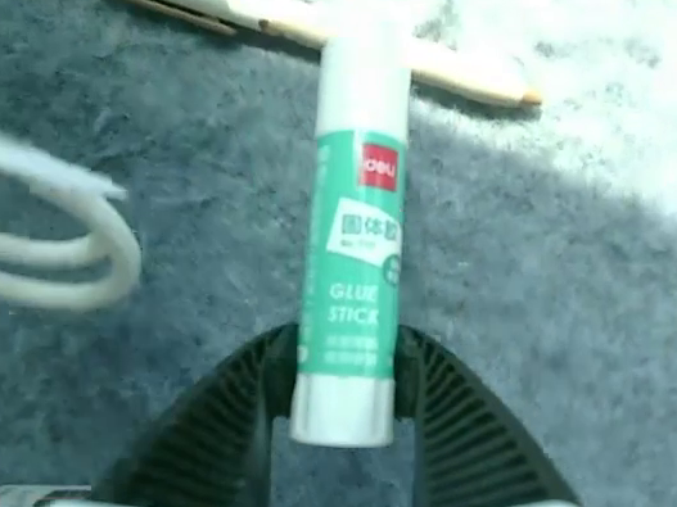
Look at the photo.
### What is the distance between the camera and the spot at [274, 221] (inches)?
about 6.3 in

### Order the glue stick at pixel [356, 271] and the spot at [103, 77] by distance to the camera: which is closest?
the glue stick at pixel [356, 271]

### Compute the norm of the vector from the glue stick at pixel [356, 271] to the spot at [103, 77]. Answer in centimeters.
about 10.1 cm

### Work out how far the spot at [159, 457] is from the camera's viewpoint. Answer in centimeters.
about 8.8 cm

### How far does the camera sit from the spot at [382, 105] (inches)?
about 4.9 in

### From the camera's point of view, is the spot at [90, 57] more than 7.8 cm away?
yes

